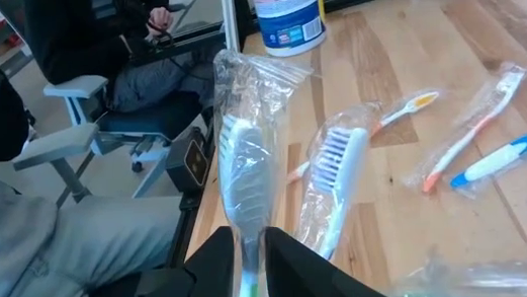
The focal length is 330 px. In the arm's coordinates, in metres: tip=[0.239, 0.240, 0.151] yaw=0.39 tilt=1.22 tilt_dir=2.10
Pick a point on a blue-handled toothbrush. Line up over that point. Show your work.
Blue-handled toothbrush: at (508, 153)
Where the gripper would land: (249, 239)
Gap right in the picture ≈ 0.194 m
Gap up in the picture ≈ 0.159 m
Picture right, in the arm's axes = (cos(yaw), sin(yaw)) = (cos(0.39), sin(0.39)) = (0.925, 0.380)
Picture up, in the arm's axes = (-sin(yaw), cos(yaw)) = (-0.380, 0.925)
Move = gap right × picture right + gap up × picture up = 0.194 × (0.925, 0.380) + 0.159 × (-0.380, 0.925) = (0.119, 0.221) m
Target = tip + move = (0.239, 0.240) + (0.119, 0.221) = (0.358, 0.461) m
Length of the move = √(0.119² + 0.221²) = 0.251 m
Lined up to begin with (within 0.02 m)? 0.251 ≥ 0.02, so no
